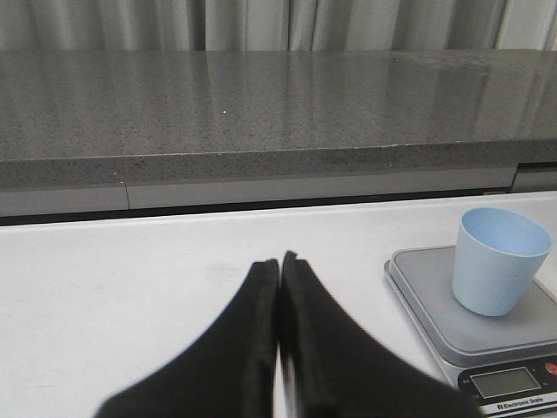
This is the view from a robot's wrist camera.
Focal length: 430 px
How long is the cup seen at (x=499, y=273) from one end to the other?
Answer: ~3.9 in.
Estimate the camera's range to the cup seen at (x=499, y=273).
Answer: ~14.6 in.
